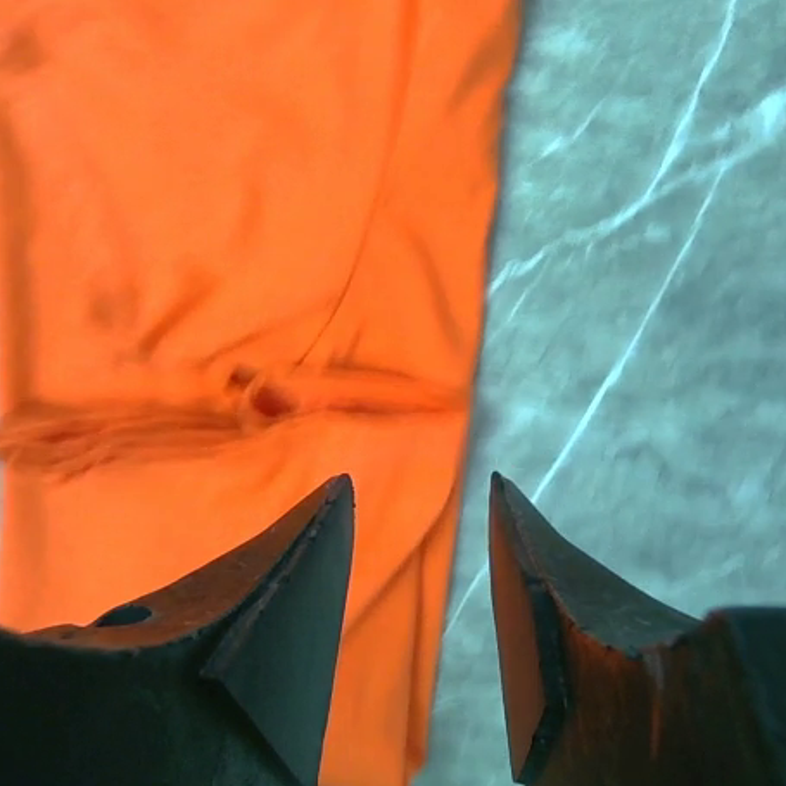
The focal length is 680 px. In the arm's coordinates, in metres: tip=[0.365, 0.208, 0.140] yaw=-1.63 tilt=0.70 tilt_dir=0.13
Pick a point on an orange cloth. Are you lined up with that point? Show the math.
Orange cloth: pixel (239, 192)
Going straight down, the gripper lands at: (483, 395)
Gap right in the picture ≈ -0.091 m
Gap up in the picture ≈ 0.078 m
Picture right, in the arm's axes = (cos(yaw), sin(yaw)) = (cos(-1.63), sin(-1.63)) = (-0.059, -0.998)
Picture up, in the arm's axes = (-sin(yaw), cos(yaw)) = (0.998, -0.059)
Move = gap right × picture right + gap up × picture up = -0.091 × (-0.059, -0.998) + 0.078 × (0.998, -0.059) = (0.083, 0.086) m
New position = tip + move = (0.365, 0.208) + (0.083, 0.086) = (0.448, 0.294) m
Distance to move = √(0.083² + 0.086²) = 0.120 m
Lined up (within 0.02 m)? 0.120 ≥ 0.02, so no
